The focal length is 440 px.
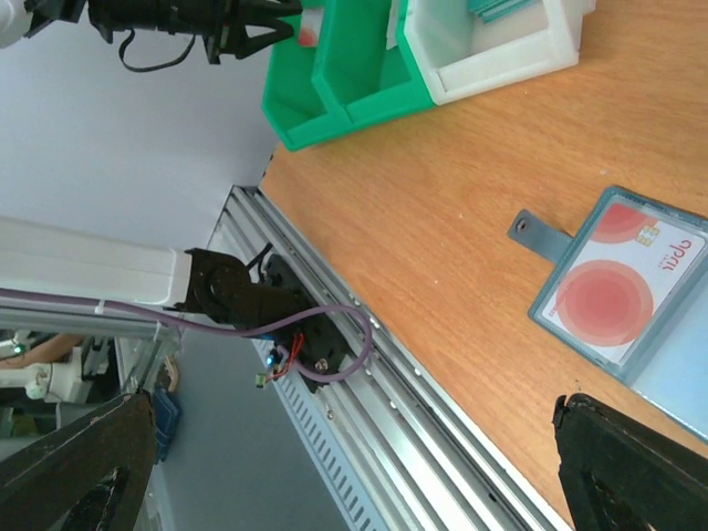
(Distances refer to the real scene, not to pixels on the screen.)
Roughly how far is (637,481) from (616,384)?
0.232 meters

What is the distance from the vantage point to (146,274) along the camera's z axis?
39.1cm

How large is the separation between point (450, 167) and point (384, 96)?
0.094m

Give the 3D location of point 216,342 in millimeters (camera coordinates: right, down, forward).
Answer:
(-209, 125, 676)

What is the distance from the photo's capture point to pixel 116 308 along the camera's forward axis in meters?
0.387

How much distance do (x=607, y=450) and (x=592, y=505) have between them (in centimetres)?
1.4

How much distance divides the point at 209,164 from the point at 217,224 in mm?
110

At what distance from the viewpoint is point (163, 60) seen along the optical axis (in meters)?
0.590

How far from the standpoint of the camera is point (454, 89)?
1.181ft

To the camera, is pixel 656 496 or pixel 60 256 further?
pixel 60 256

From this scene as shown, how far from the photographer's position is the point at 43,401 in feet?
4.069

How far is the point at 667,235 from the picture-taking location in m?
0.249

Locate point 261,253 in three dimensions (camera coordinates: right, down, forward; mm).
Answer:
(-117, -11, 570)

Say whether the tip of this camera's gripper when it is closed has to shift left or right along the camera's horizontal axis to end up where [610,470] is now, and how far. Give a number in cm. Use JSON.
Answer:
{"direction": "right", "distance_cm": 4.4}

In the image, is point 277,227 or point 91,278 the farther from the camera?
point 277,227

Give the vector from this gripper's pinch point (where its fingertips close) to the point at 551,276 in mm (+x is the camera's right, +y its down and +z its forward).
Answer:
(138, -24, 204)

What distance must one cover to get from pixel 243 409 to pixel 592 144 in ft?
1.643

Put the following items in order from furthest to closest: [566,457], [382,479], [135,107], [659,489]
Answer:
[135,107] > [382,479] > [566,457] > [659,489]

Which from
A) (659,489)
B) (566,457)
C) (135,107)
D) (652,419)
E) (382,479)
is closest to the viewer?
(659,489)

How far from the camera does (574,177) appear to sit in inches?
12.06

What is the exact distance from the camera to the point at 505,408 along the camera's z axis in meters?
0.313

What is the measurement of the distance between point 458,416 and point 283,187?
1.308 feet

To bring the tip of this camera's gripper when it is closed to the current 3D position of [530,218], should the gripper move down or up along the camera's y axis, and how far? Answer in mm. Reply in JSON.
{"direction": "up", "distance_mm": 63}

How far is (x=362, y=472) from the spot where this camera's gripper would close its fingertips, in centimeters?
34.5

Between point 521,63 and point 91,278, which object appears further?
point 91,278

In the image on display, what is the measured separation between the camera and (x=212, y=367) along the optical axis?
2.192 feet

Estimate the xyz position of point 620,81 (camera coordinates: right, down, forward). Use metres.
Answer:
(0.184, -0.124, 0.294)
